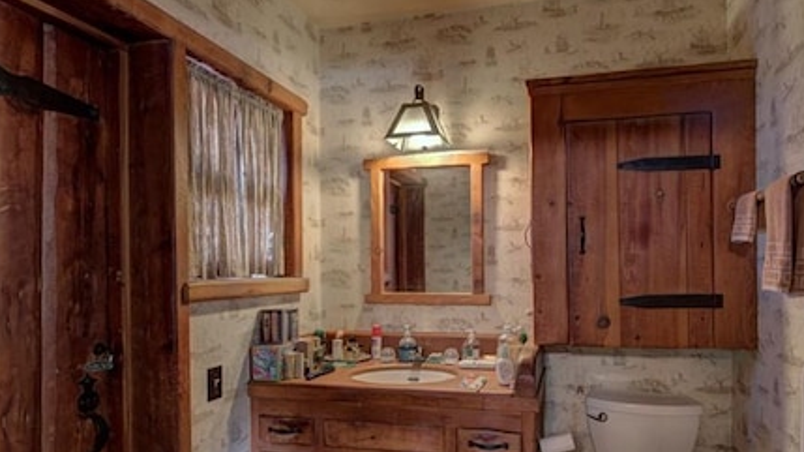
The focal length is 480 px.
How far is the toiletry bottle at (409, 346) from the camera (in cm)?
239.8
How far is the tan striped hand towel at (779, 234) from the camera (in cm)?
148.6
